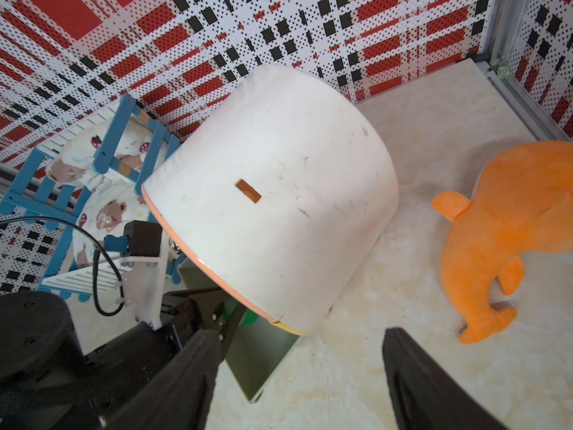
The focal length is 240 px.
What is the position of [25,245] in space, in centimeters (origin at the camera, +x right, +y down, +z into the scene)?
(-73.5, 8.2, 71.7)

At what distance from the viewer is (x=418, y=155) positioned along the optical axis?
401 mm

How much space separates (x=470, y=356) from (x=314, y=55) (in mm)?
520

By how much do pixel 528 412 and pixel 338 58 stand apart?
55.9 cm

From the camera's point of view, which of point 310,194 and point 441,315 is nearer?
point 310,194

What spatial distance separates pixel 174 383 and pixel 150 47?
1.851ft

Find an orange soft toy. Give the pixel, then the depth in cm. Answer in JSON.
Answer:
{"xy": [524, 230], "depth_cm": 23.9}

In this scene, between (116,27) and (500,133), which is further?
(116,27)

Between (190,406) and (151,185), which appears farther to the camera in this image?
(151,185)

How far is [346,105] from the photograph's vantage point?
0.199 meters

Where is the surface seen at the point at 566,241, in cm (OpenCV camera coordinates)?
(29.5, 2.6, 24.0)

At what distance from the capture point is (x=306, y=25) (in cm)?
43.6

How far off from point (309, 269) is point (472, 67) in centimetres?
49.9

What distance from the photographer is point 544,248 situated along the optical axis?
24.8 centimetres

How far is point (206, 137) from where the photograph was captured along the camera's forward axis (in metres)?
0.224

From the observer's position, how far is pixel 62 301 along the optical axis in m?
0.162

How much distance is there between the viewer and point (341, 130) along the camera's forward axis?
19.7cm

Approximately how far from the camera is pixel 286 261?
18.7 centimetres
